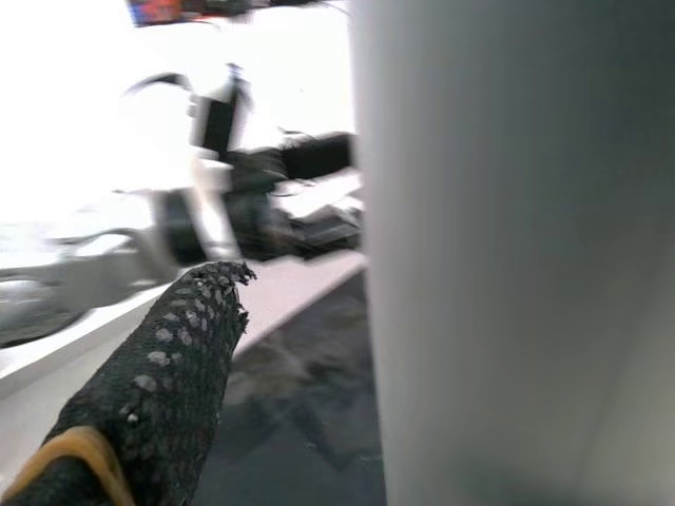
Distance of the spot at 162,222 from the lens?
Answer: 20.6 cm
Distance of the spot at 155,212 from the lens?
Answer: 20.4 cm
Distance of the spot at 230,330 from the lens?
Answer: 8.6 cm
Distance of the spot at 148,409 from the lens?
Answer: 6.1 cm
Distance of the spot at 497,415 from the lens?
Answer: 5.7 cm
